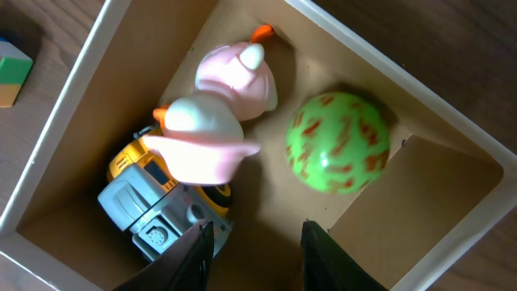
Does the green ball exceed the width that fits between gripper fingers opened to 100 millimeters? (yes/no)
No.
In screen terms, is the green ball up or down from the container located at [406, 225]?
Up.
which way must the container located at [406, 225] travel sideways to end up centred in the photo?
Left.
